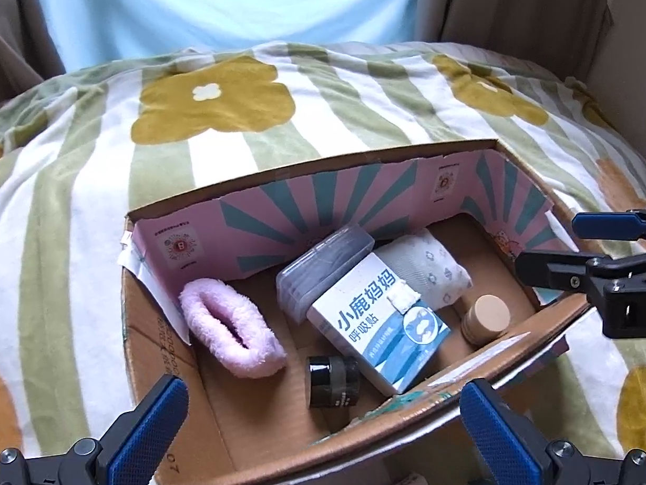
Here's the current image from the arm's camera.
Q1. If the black jar at x=333, y=381 and the patterned cloth pouch swapped places, which way would the patterned cloth pouch have to move across the image, left or right?
A1. left

Q2. If the image is read out row by row starting from the top, is the patterned cloth pouch reached before the black jar at x=333, y=381?
A2. yes

Q3. Which way would a fan aimed from the black jar at x=333, y=381 at the patterned cloth pouch push the air, left or right as seen by the camera?
A3. right

Q4. If the hand sits mid-frame, which side of it, left or right, has more room to spare because of the beige jar at x=485, y=318?
A4. left

Q5. Would the centre of the photo get closer to the beige jar at x=485, y=318 if the beige jar at x=485, y=318 were nudged slightly leftward?
A5. yes

